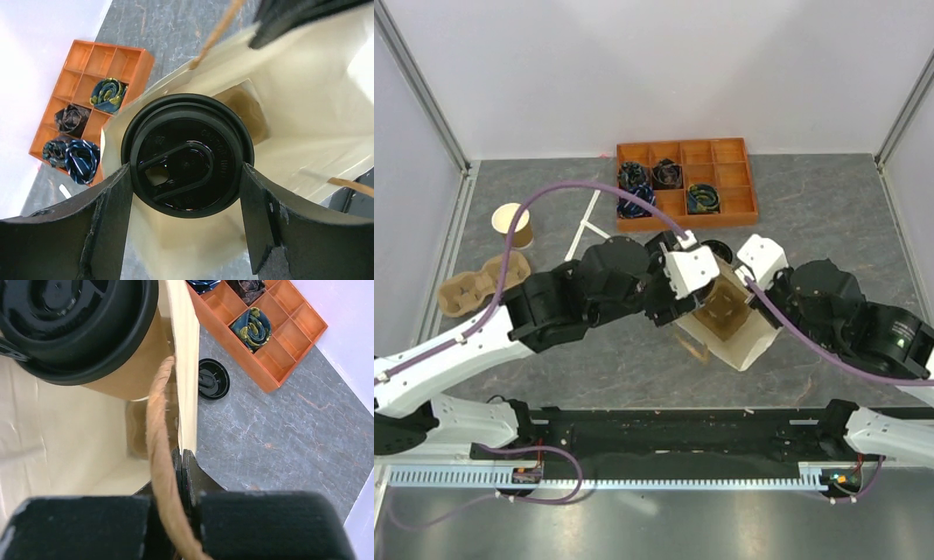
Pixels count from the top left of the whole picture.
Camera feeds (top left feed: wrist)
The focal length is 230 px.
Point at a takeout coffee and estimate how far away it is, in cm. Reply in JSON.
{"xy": [187, 155], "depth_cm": 14.2}
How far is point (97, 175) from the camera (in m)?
0.52
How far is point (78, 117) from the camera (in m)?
0.56
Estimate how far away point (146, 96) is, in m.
0.16
